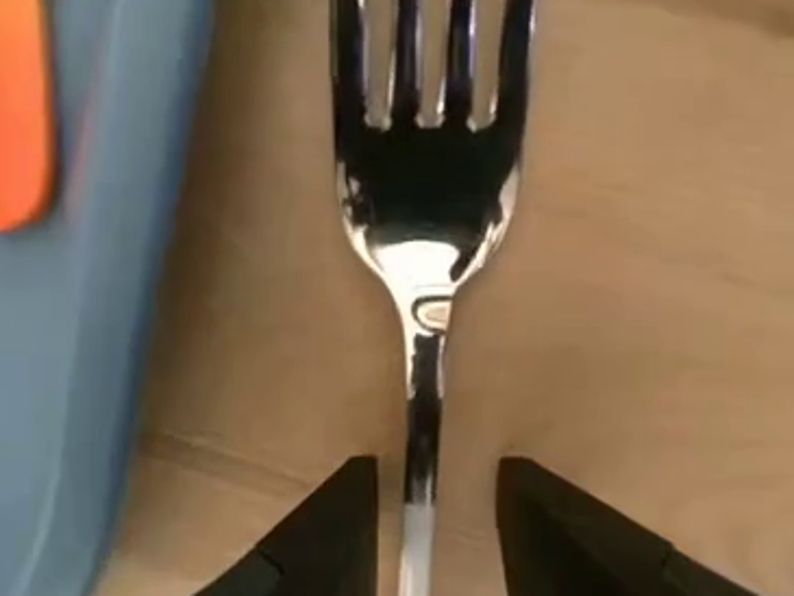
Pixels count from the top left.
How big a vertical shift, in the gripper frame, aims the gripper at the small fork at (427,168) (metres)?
0.047 up
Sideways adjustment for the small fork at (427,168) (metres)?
0.005 to the left
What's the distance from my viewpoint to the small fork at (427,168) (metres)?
0.093
